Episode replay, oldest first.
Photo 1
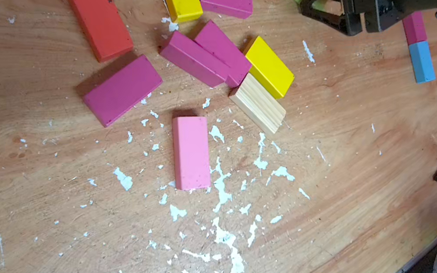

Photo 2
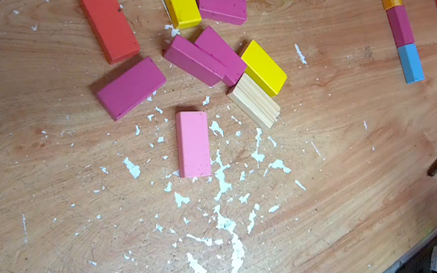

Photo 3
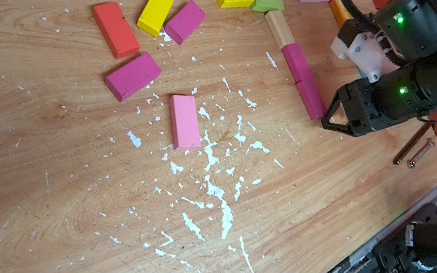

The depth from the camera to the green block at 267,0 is 478 mm.
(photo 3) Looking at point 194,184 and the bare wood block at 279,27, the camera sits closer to point 194,184.
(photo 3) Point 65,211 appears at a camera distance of 274 mm.
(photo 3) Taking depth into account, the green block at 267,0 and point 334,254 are 371 mm apart.
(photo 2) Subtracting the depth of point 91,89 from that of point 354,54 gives 174 mm.
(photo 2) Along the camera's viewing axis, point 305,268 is 347 mm out.
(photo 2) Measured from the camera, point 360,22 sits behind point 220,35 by 120 mm.
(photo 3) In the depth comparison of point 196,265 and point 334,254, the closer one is point 196,265.
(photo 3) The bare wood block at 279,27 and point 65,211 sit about 391 mm from each other.
